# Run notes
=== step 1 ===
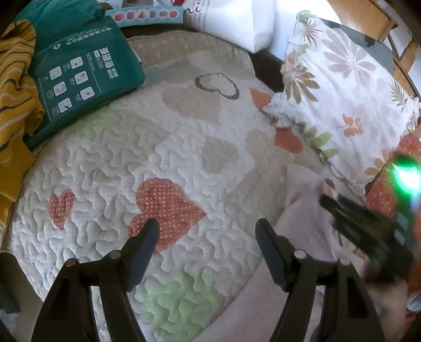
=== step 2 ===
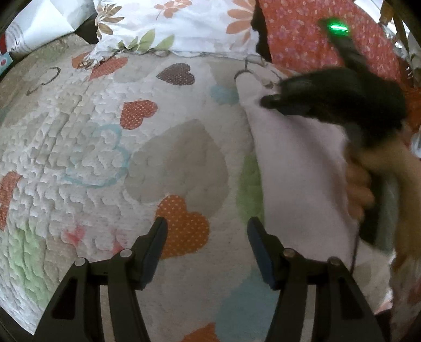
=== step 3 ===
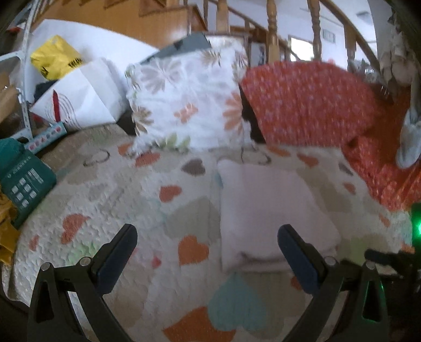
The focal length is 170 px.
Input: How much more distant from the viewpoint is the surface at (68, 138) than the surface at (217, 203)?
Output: Measured from the camera, the surface at (68, 138) sits behind the surface at (217, 203) by 13.6 centimeters.
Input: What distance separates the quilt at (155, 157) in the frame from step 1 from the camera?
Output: The camera's distance to the quilt at (155, 157) in the frame from step 1 comes out to 21.3 centimeters.
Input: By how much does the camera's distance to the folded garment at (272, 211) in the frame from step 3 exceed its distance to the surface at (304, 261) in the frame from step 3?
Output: Along the depth axis, the folded garment at (272, 211) in the frame from step 3 lies beyond the surface at (304, 261) in the frame from step 3 by 21.5 centimeters.
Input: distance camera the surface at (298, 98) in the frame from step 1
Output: Relative to the camera, the surface at (298, 98) in the frame from step 1 sits at a depth of 35.2 centimeters.
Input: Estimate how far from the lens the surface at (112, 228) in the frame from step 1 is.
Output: The range from the camera to the surface at (112, 228) in the frame from step 1 is 15.1 centimeters.
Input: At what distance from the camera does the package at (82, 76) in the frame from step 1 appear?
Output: Judging by eye, the package at (82, 76) in the frame from step 1 is 17.1 centimeters from the camera.
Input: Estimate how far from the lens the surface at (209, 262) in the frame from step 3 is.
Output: Relative to the camera, the surface at (209, 262) in the frame from step 3 sits at a depth of 23.8 centimeters.
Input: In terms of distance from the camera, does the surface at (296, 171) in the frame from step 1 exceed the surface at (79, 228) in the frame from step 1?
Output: yep
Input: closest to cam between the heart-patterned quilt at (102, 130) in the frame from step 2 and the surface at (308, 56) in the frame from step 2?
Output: Between the heart-patterned quilt at (102, 130) in the frame from step 2 and the surface at (308, 56) in the frame from step 2, the one more in the foreground is the heart-patterned quilt at (102, 130) in the frame from step 2.
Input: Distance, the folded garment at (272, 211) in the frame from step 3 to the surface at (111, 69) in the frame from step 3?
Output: The distance of the folded garment at (272, 211) in the frame from step 3 from the surface at (111, 69) in the frame from step 3 is about 90.2 centimeters.
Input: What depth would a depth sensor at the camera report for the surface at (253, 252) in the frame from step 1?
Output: Relative to the camera, the surface at (253, 252) in the frame from step 1 sits at a depth of 20.0 centimeters.
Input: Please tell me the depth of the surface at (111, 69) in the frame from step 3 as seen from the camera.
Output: The range from the camera to the surface at (111, 69) in the frame from step 3 is 61.1 centimeters.
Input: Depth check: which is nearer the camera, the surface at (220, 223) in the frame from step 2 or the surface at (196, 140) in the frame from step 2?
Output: Of the surface at (220, 223) in the frame from step 2 and the surface at (196, 140) in the frame from step 2, nearest the camera position is the surface at (220, 223) in the frame from step 2.
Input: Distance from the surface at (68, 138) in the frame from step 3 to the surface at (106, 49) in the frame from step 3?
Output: The surface at (68, 138) in the frame from step 3 lies at a distance from the surface at (106, 49) in the frame from step 3 of about 51.1 centimeters.
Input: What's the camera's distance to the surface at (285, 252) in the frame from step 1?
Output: In camera coordinates, the surface at (285, 252) in the frame from step 1 has a depth of 7.3 centimeters.
